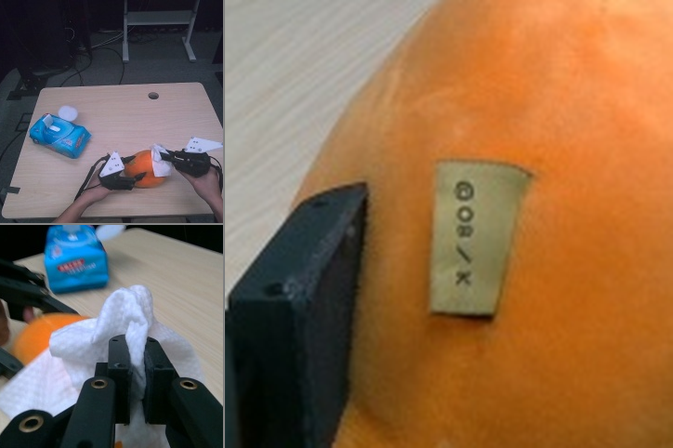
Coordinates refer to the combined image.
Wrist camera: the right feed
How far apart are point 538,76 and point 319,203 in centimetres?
3.4

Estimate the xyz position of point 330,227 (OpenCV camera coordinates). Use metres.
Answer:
(-0.014, 0.000, 0.079)

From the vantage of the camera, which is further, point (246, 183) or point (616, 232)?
point (246, 183)

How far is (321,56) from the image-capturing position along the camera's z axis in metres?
0.351

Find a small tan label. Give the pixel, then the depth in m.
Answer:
[478,235], 0.076 m

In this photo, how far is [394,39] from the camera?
36.5cm

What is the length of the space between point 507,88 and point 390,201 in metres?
0.021

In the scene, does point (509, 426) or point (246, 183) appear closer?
point (509, 426)

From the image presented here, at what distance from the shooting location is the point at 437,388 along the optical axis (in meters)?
0.073

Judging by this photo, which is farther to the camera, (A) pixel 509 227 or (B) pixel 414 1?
(B) pixel 414 1

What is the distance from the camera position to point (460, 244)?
7.6cm

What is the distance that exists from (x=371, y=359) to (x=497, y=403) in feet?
0.057

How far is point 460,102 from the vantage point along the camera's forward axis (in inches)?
3.30

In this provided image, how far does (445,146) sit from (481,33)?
20mm

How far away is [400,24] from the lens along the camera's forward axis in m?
0.382

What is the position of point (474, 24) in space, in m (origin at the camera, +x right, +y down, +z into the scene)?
(0.004, -0.029, 0.091)

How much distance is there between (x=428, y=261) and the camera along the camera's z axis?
0.078 meters

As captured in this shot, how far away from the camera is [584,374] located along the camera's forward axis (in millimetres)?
70
